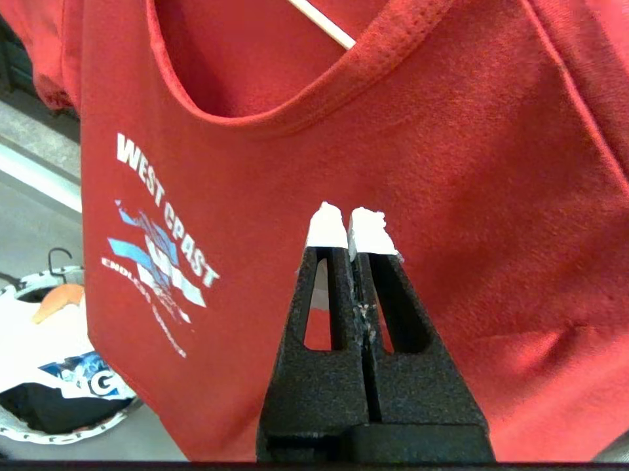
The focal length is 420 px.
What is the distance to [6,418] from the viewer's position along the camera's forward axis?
2.562ft

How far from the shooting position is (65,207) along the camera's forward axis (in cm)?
132.4

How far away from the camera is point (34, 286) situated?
88.9cm

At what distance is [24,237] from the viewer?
1281 millimetres

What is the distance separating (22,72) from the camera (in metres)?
1.12

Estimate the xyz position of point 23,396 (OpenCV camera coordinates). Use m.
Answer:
(-0.557, 0.310, 0.795)

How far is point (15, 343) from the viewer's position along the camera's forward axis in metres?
0.81

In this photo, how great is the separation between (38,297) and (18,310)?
0.153 ft

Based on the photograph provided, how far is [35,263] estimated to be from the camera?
1.24 metres

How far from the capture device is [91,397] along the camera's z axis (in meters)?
0.82

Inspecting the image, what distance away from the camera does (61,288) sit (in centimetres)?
89.0

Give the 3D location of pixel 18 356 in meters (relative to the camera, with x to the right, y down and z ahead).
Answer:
(-0.571, 0.234, 0.798)

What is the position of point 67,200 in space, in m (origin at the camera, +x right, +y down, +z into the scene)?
(-0.772, -0.109, 1.305)
